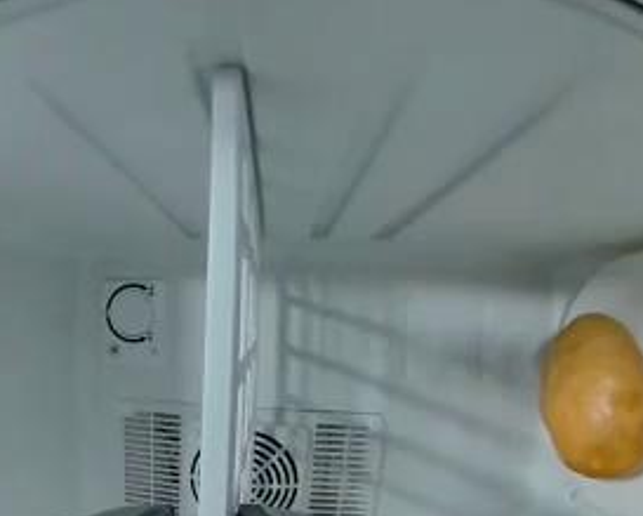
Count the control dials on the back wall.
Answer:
Just one.
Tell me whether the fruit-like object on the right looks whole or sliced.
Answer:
It looks whole.
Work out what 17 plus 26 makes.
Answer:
17 plus 26 makes 43.
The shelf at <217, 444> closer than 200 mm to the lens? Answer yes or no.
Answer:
yes
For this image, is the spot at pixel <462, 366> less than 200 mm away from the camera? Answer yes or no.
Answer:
no
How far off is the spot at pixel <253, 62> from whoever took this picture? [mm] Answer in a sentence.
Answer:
From the lens, the spot at pixel <253, 62> is about 104 mm away.
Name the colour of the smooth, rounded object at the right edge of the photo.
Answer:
It is orange-brown.
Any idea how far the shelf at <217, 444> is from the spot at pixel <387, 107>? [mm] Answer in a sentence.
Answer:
The estimated distance from the spot at pixel <387, 107> to the shelf at <217, 444> is 107 mm.
